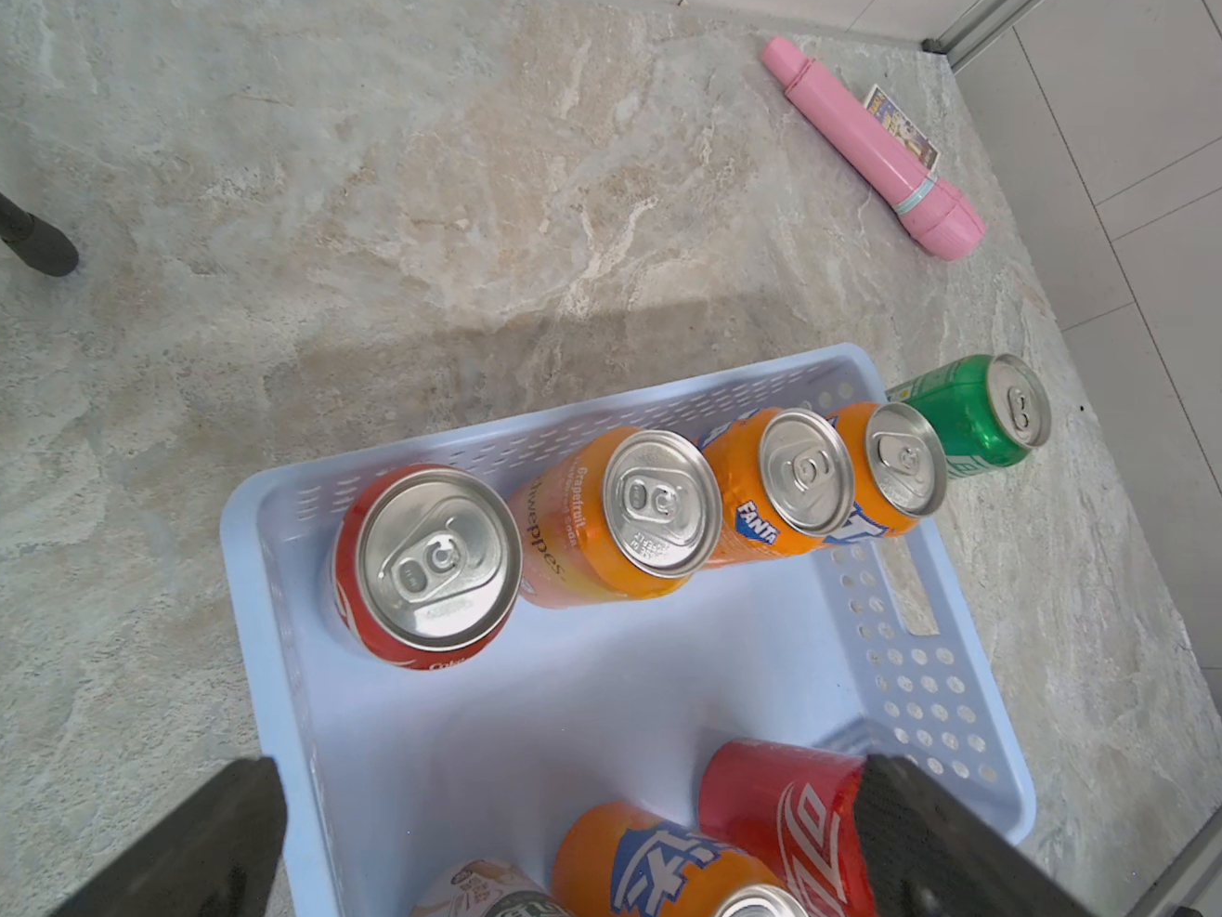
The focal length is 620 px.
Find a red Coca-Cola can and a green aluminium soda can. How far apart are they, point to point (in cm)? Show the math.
Red Coca-Cola can: pixel (422, 556), depth ≈ 19.3 cm
Green aluminium soda can: pixel (980, 399), depth ≈ 34.4 cm
Gap in the image plane ≈ 27.7 cm
Depth gap = 34.4 - 19.3 = 15.1 cm
Straight-line distance = √(gap in the image plane² + depth gap²) = √(27.7² + 15.1²) = 31.5 cm
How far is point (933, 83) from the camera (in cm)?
63.2
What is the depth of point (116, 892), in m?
0.065
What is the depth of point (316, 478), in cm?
21.9
